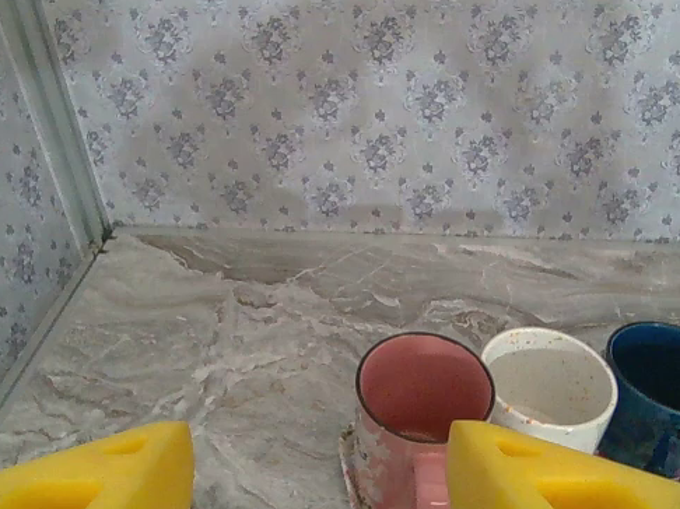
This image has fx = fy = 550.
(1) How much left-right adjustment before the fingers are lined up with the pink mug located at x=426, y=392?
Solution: 77 mm right
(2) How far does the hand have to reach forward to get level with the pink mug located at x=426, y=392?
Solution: 239 mm
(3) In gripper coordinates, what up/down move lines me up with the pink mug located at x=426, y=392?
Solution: 190 mm down
